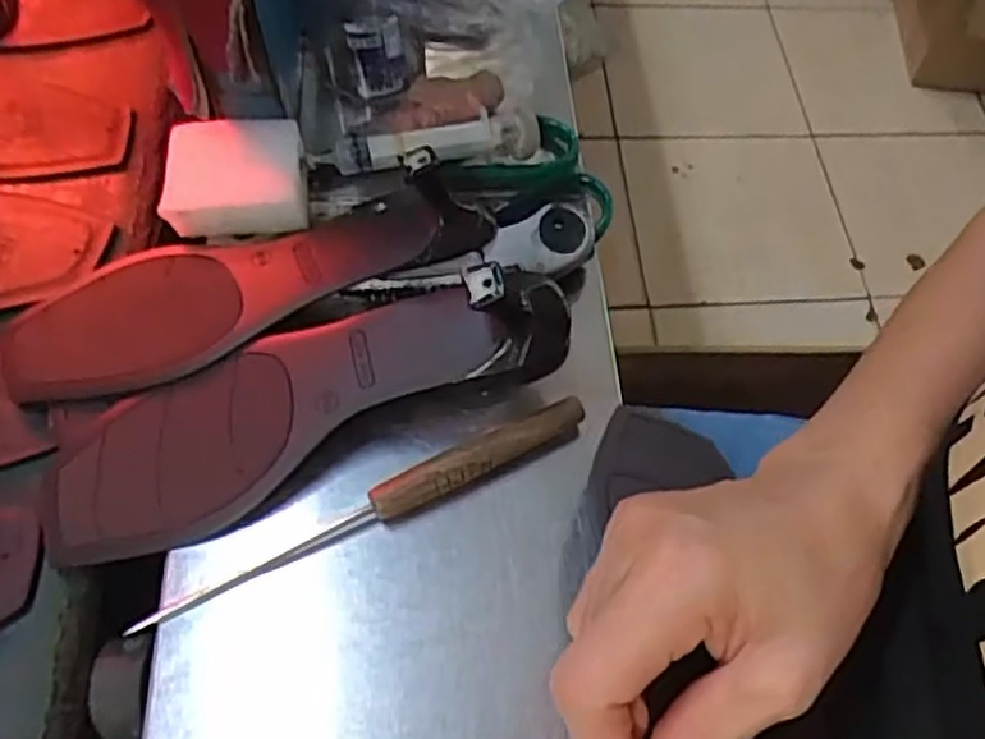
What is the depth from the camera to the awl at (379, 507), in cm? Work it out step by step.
Edges: (122, 637), (582, 405)
True span parallel to the image plane ≈ 21.6 cm
Span in the image = √((582 − 122)² + (637 − 405)²) = 515 px
Focal length ≈ 850 px
Depth = focal length × true span / span in the image = 850 × 21.6 / 515 = 35.7 cm
